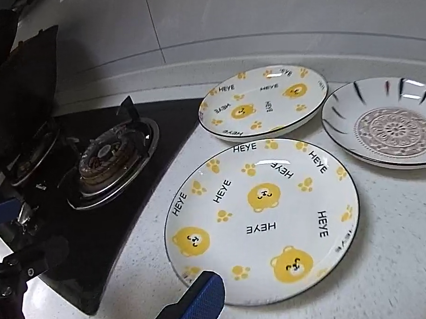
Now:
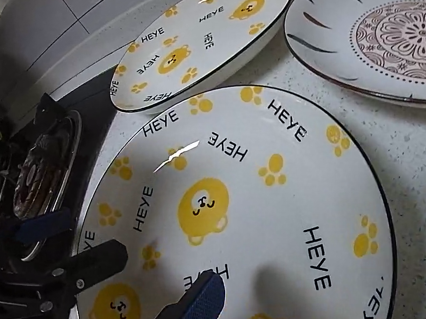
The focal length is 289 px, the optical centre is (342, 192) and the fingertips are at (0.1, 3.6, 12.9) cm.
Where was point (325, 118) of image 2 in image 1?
[337, 163]
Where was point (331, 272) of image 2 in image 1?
[329, 230]
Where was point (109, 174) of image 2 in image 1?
[204, 166]
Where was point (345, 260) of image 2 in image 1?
[335, 224]
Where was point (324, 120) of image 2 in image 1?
[336, 164]
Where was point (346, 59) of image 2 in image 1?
[350, 138]
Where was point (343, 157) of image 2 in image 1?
[342, 181]
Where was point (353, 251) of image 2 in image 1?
[340, 220]
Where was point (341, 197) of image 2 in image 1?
[338, 199]
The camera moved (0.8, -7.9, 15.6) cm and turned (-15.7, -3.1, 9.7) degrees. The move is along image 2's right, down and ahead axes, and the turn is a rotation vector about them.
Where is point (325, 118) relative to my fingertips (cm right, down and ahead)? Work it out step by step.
Same point in image 1: (337, 163)
Lens distortion: small
Without the rotation = (337, 163) rotated by (15.7, 3.1, -9.7) degrees = (341, 79)
Shift in y = 79 - 118 = -39 px
Pixels from centre = 79 - 192 = -113 px
Depth = (focal length * move down - pixels from centre * move ahead) / shift = (289 * (-7.9) - (-113) * 15.6) / (-39) = (-2283.1 - (-1762.8)) / (-39) = -520.3 / (-39) = 13.3 cm
Right of the camera = (x - centre x) * depth / focal length = (325 - 342) * 13.3 / 289 = -0.8 cm
Down from the camera = (y - centre y) * depth / focal length = (118 - 192) * 13.3 / 289 = -3.4 cm
Offset = (right, down, depth) - fingertips = (-0.8, -3.4, 13.3) - (0.1, 3.6, 12.9) = (-0.9, -7.0, 0.4) cm
Would closing now pinch that exact spot? no
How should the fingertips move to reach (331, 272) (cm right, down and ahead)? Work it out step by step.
Same point in image 1: (329, 230)
Lens distortion: small
Without the rotation = (329, 230) rotated by (15.7, 3.1, -9.7) degrees = (345, 151)
Shift in y = 151 - 272 = -121 px
Pixels from centre = 151 - 192 = -41 px
Depth = (focal length * move down - pixels from centre * move ahead) / shift = (289 * (-7.9) - (-41) * 15.6) / (-121) = (-2283.1 - (-639.6)) / (-121) = -1643.5 / (-121) = 13.6 cm
Right of the camera = (x - centre x) * depth / focal length = (331 - 342) * 13.6 / 289 = -0.5 cm
Down from the camera = (y - centre y) * depth / focal length = (272 - 192) * 13.6 / 289 = 3.8 cm
Offset = (right, down, depth) - fingertips = (-0.5, 3.8, 13.6) - (0.1, 3.6, 12.9) = (-0.6, 0.2, 0.7) cm
Would closing now pinch that exact spot? maybe
